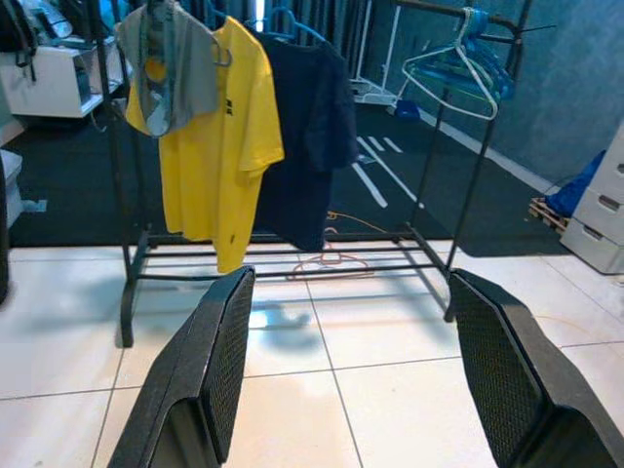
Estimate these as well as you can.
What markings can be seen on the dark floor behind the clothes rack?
White painted-looking stripes
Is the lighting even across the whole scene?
No, the tiled floor in front is bright while the dark floor area behind the rack is much dimmer.
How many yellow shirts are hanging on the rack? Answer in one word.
One
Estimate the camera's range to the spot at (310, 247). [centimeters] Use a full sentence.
From the look of it, the spot at (310, 247) is 101.1 cm from the camera.
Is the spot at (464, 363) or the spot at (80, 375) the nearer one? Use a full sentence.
Depth-wise, of the spot at (464, 363) and the spot at (80, 375), the nearer is the spot at (464, 363).
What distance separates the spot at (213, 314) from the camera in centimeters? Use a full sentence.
The camera is separated from the spot at (213, 314) by 8.4 cm.
